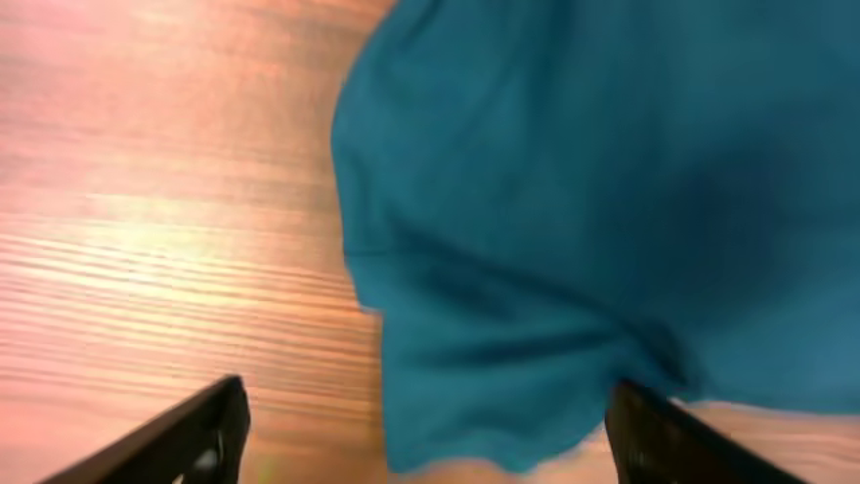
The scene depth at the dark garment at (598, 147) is 8.3 inches.
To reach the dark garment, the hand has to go right.
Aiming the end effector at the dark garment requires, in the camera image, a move up.
